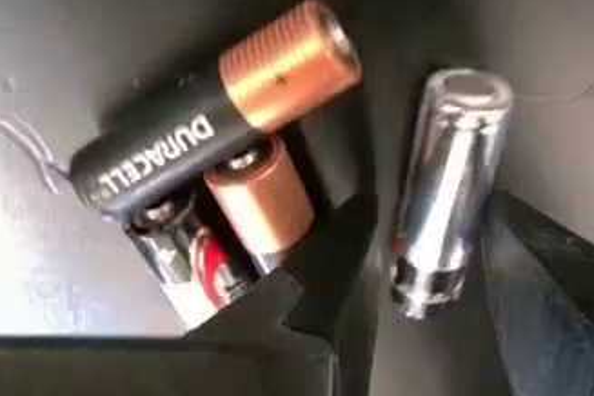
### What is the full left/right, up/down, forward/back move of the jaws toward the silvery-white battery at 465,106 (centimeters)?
right: 0.5 cm, up: 2.5 cm, back: 0.7 cm

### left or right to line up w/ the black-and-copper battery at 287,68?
left

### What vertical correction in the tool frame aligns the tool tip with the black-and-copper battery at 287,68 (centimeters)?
up: 3.3 cm

